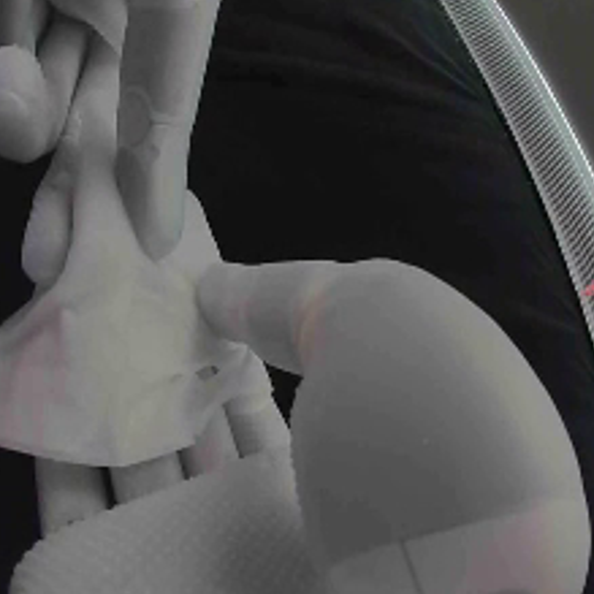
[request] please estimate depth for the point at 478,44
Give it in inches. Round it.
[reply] approximately 47 inches
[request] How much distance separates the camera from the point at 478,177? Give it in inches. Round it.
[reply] approximately 38 inches
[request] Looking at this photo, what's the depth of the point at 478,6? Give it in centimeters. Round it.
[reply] approximately 120 centimeters
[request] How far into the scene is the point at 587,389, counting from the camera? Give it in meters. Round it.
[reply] approximately 0.85 meters
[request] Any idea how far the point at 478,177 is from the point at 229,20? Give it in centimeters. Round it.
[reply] approximately 80 centimeters
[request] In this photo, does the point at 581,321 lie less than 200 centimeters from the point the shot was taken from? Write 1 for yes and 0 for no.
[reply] 1
